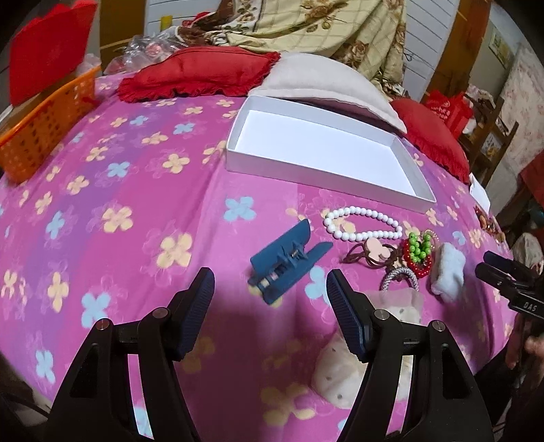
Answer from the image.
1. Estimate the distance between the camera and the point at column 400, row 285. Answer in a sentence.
The point at column 400, row 285 sits about 20.7 cm away.
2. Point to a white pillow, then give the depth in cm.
column 326, row 83, 41.0 cm
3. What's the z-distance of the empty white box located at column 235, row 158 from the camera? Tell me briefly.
About 24.5 cm.
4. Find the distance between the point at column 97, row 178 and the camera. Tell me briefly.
Estimated at 21.6 cm.
